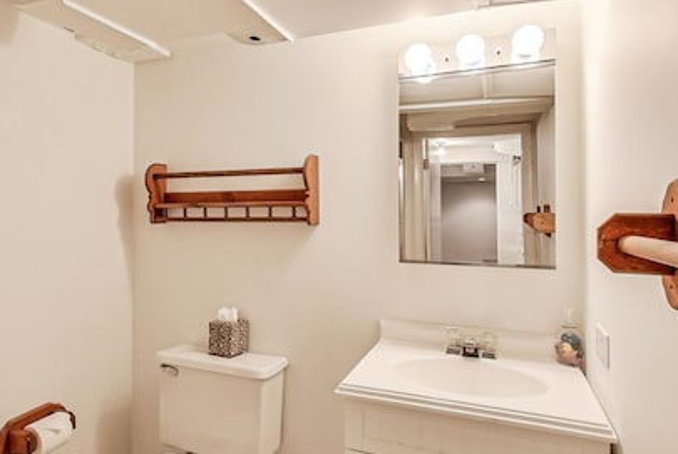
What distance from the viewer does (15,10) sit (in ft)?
5.51

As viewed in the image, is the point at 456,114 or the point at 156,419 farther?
the point at 156,419

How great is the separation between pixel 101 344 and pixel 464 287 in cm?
160

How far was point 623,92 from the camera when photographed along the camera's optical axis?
112cm

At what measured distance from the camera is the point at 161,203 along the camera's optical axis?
6.79 feet

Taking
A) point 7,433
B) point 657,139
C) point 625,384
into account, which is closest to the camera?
point 657,139

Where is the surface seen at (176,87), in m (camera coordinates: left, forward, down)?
(0.77, 2.16, -0.64)

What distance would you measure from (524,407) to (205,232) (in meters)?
1.48

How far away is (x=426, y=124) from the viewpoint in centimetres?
178

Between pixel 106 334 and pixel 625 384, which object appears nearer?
pixel 625 384

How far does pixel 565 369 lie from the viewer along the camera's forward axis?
1.49 meters

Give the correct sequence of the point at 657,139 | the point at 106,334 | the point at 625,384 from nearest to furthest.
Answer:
the point at 657,139
the point at 625,384
the point at 106,334

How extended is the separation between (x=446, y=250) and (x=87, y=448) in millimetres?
1765

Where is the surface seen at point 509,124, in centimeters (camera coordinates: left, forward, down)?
(-59, 169, -34)

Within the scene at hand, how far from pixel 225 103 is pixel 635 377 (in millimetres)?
1791

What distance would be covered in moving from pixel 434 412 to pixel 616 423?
0.42 m

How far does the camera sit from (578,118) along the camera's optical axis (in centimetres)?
161

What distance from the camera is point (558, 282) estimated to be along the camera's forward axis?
159cm

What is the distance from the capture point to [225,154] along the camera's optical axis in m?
2.05

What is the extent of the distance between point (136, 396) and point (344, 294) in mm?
1210

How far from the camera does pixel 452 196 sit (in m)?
1.74

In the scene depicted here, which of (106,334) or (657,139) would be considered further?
(106,334)

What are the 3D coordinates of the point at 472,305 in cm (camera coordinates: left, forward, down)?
(-48, 167, 29)
